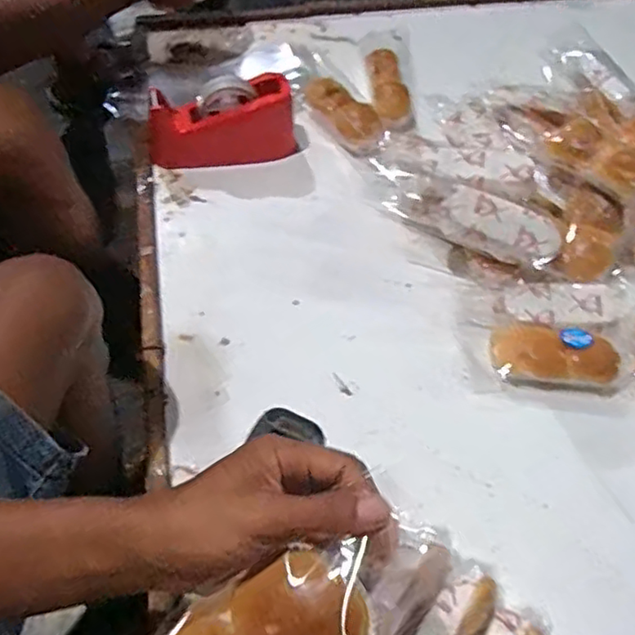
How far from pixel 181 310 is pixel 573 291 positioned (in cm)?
47.3

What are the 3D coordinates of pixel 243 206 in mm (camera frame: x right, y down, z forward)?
(-102, -153, 852)

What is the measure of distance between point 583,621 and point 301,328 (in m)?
0.42

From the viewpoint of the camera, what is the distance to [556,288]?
75.4cm

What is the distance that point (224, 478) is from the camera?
33.6 cm

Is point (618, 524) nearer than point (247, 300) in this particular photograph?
Yes

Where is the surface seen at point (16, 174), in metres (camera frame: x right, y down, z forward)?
(-0.282, -0.134, 0.576)

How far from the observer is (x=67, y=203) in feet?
2.05

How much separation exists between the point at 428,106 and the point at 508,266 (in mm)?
316

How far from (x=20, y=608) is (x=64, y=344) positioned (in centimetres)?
22.6

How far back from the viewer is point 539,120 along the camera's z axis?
0.86 meters

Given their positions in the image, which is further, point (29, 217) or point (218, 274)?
point (218, 274)

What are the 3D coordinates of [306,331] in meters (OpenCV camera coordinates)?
(-0.013, 0.017, 0.756)

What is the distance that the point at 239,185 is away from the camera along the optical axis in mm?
871

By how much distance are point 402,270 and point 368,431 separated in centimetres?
22.3

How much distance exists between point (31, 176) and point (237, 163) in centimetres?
36.1

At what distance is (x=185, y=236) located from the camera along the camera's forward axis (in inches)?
32.04

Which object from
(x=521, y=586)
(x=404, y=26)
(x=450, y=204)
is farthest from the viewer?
(x=404, y=26)

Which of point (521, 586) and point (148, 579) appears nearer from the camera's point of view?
point (148, 579)

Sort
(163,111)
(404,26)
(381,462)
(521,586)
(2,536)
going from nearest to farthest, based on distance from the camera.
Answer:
(2,536) → (521,586) → (381,462) → (163,111) → (404,26)

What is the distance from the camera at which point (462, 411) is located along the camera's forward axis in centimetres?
70.3

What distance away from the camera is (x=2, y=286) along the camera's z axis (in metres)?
0.49

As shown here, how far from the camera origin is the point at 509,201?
2.420ft
